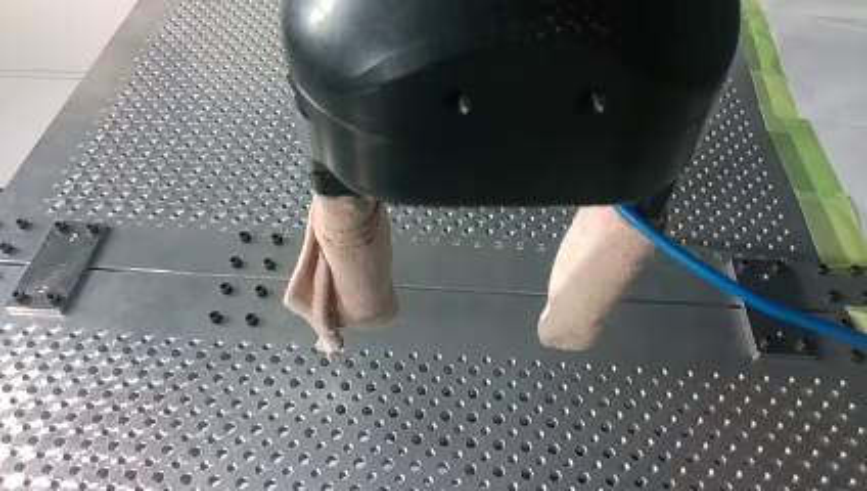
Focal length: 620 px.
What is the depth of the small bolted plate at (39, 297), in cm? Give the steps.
True size ≈ 9.5 cm
Opposite edges: (32, 313), (84, 225)
Apparent size = √((84 - 32)² + (313 - 225)²) = 102 px
Depth = focal length × true size / apparent size = 620 × 9.5 / 102 = 57.7 cm
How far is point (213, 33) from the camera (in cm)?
79.4
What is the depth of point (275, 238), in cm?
58.0
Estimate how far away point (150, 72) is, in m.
0.742
